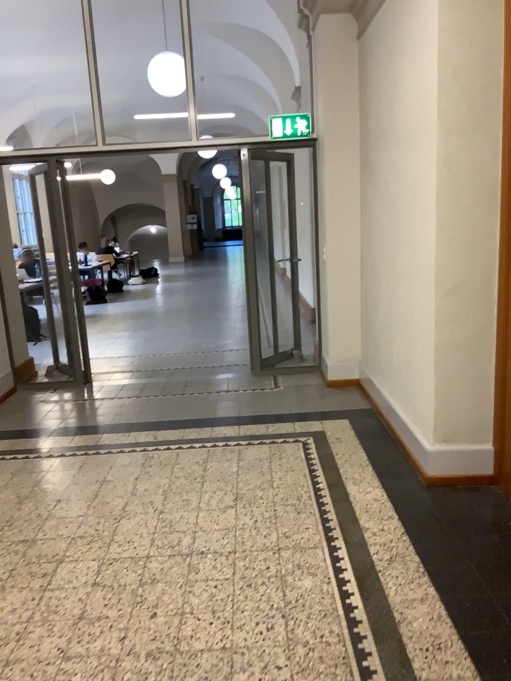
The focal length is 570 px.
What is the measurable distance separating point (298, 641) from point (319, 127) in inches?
154

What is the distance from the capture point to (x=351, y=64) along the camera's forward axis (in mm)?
4566

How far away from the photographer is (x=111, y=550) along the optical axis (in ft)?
8.75

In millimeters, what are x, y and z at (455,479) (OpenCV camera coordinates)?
(1096, 796, 3102)

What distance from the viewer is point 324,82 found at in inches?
183

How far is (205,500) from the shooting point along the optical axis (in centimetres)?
309

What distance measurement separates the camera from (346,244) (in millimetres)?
4805

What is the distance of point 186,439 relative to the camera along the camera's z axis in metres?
3.99

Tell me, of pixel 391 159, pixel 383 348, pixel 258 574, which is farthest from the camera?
pixel 383 348

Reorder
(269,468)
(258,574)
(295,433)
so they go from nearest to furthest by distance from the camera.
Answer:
(258,574)
(269,468)
(295,433)

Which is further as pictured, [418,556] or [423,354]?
[423,354]

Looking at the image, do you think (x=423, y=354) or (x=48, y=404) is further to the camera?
(x=48, y=404)

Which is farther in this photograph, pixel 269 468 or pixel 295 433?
pixel 295 433

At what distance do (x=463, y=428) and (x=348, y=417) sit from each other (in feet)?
3.92

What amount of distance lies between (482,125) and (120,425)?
3126 millimetres

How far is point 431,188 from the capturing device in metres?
2.86

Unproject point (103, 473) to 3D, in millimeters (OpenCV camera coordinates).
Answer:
(-926, 865, 3496)

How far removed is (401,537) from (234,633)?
94 centimetres

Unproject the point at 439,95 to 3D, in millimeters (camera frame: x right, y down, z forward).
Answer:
(894, -1148, 2748)

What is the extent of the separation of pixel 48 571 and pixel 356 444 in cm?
200

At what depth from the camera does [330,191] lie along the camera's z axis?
4.75 meters

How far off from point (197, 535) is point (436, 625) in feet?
3.84

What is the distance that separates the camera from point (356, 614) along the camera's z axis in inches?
84.4
